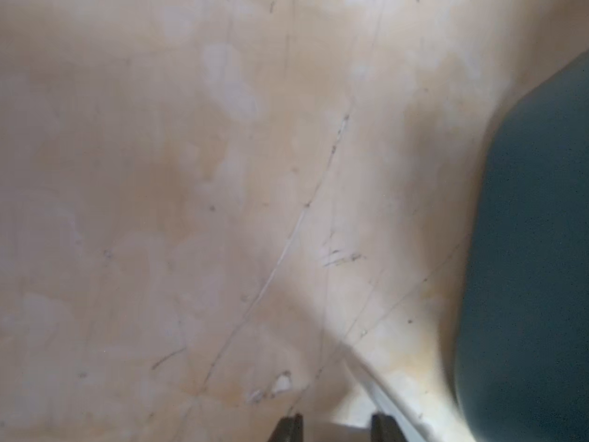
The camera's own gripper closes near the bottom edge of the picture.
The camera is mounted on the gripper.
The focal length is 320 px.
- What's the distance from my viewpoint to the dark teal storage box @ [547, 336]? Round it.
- 3 inches
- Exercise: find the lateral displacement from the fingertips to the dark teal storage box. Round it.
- right: 2 inches
